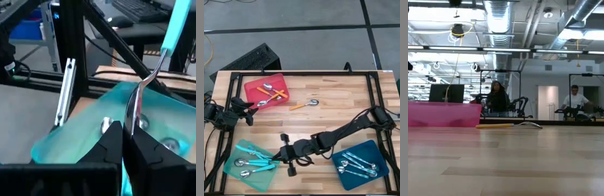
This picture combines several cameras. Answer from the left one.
**What's the distance from my viewpoint to pixel (x=149, y=129) in inches? Round it. Answer in a sentence.**
It's roughly 15 inches from the lens.

**Find the distance between pixel (x=9, y=99) and the camera. (Unit: inches) Round it. Answer in a sentence.**
I'd say 71 inches.

**Pixel (x=48, y=26) is how far from the camera in inches? Round it. Tell me briefly.**
76 inches from the camera.

**distance pixel (x=194, y=135) and pixel (x=116, y=70)
(Unit: inches) Round it. Answer in a sentence.**
It comes to 12 inches.

